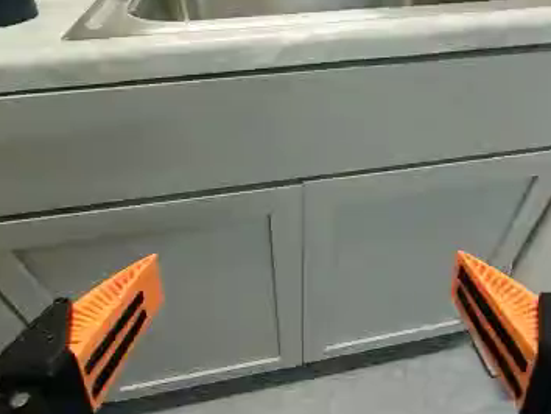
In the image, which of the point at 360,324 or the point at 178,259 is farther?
the point at 360,324

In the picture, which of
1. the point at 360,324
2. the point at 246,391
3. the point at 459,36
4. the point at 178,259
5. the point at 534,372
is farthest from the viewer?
the point at 246,391

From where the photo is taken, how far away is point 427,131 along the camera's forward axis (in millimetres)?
483

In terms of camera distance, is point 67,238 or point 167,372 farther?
point 167,372

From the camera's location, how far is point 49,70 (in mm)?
371

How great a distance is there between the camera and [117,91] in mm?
393

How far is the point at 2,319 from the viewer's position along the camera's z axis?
1.980 feet

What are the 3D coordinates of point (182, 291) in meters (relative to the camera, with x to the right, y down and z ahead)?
(-0.149, 0.137, 0.631)

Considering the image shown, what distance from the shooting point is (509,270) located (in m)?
0.76

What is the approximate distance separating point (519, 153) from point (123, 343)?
59.5 cm

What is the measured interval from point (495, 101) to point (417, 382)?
77.1 cm

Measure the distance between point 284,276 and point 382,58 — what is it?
38.8 cm

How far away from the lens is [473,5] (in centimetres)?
42.3

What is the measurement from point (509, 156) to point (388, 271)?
0.29 m

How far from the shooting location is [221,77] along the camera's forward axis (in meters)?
0.40

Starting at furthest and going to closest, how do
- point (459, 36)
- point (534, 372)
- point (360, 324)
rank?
point (360, 324), point (459, 36), point (534, 372)

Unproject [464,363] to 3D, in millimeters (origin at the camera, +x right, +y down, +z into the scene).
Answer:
(504, 415, 977)

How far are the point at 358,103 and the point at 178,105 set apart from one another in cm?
21.1

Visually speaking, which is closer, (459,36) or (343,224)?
(459,36)

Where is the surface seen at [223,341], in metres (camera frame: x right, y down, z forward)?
(-0.101, 0.266, 0.768)

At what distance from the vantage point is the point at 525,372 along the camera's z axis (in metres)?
0.12

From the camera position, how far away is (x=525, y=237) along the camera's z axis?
690 mm

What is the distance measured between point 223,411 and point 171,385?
167 millimetres
